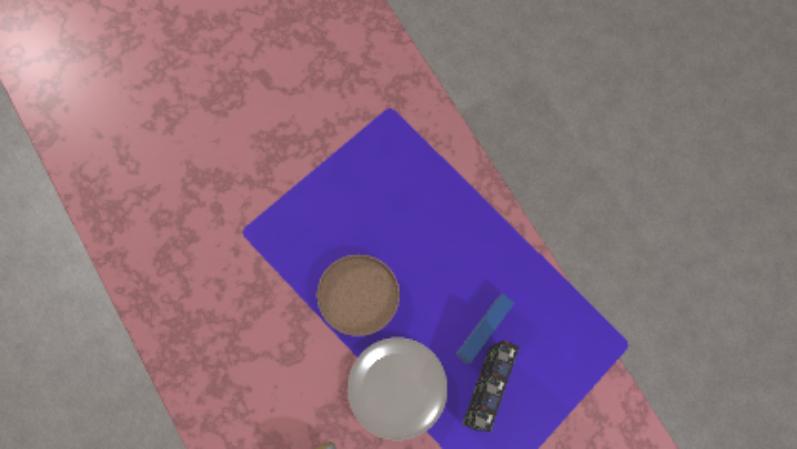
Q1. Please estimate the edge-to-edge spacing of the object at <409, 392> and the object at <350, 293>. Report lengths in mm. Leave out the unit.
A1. 15

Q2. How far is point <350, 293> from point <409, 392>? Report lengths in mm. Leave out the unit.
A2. 184

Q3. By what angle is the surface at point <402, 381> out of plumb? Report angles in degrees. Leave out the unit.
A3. 90

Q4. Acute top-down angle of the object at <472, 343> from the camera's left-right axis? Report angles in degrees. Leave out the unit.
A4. 52

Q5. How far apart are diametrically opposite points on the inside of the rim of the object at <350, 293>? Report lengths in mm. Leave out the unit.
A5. 128

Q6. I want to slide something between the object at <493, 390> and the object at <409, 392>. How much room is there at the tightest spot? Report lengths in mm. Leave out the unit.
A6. 38

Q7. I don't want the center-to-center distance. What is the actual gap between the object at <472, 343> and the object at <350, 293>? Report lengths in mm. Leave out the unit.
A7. 118

